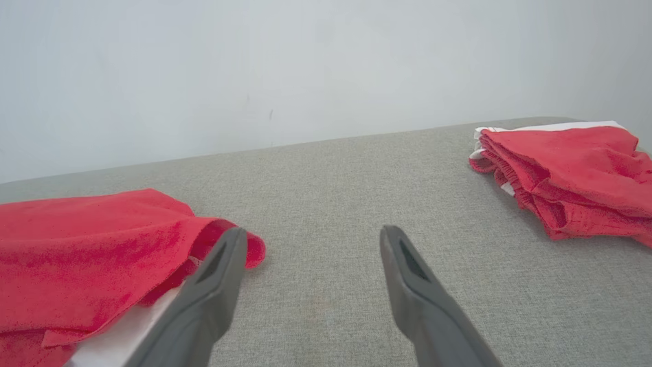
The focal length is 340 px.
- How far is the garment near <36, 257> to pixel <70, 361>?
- 7.5cm
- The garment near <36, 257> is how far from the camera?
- 21.5cm
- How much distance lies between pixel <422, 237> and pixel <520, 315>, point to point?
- 9.0cm
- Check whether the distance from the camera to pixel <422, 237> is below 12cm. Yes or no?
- no
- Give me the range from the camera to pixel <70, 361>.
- 21.0cm
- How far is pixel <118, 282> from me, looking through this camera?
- 21.4cm
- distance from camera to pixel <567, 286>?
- 21.7cm
